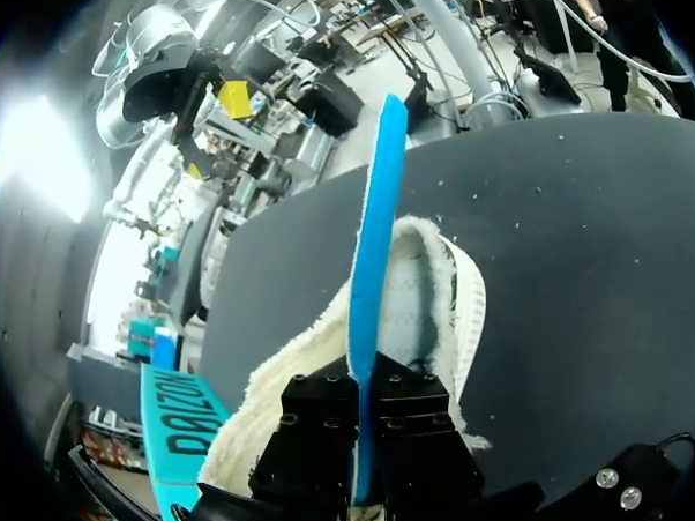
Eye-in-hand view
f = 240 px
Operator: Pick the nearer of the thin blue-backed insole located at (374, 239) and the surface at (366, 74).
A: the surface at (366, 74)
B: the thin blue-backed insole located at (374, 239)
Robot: B
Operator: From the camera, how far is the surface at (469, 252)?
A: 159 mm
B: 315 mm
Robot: A
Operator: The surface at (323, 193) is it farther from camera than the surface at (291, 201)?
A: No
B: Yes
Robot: A
